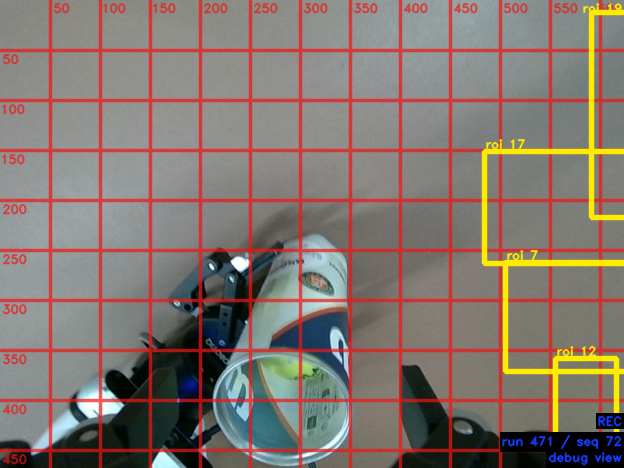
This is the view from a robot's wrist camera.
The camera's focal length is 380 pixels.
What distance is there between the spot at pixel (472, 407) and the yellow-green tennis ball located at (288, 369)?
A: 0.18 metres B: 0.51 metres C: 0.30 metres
C
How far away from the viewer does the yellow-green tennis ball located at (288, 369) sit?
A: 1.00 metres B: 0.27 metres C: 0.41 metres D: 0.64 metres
B
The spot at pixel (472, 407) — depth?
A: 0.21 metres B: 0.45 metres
B
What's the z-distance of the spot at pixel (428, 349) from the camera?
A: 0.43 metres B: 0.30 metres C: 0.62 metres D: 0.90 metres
A
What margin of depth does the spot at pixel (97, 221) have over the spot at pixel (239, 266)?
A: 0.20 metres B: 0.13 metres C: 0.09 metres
C
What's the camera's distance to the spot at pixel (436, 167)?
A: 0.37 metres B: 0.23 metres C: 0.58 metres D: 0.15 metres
A
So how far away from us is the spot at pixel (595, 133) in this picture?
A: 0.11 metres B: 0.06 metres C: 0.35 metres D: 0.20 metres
C
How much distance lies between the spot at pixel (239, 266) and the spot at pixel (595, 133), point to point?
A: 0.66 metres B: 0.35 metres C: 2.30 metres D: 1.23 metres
B
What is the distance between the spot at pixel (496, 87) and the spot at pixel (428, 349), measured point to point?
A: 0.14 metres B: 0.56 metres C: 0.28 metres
C
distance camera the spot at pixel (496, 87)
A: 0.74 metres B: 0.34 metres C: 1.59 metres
B
